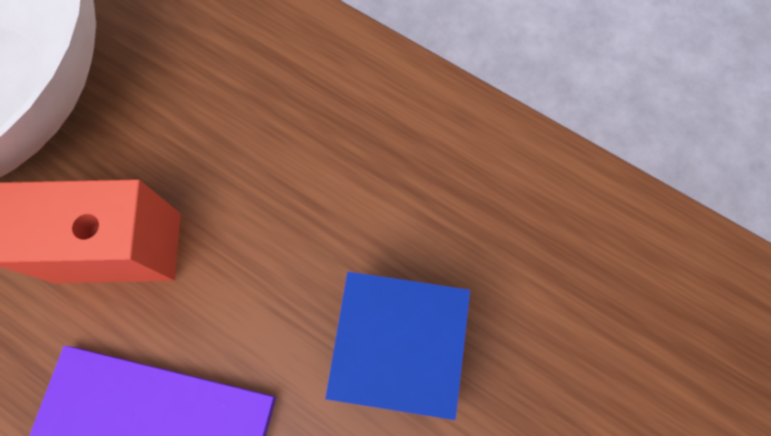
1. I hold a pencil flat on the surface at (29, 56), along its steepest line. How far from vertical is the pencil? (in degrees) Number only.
90
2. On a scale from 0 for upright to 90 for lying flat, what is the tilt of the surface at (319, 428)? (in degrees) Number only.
90
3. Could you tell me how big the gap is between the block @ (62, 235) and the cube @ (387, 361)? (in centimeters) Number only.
9.1
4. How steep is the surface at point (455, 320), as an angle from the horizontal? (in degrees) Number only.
0
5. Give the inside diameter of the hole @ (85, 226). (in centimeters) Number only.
1.2
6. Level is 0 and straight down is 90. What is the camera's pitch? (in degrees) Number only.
74
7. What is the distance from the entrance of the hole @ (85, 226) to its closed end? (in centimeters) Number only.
1.5
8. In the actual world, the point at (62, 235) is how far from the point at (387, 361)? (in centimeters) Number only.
14.8
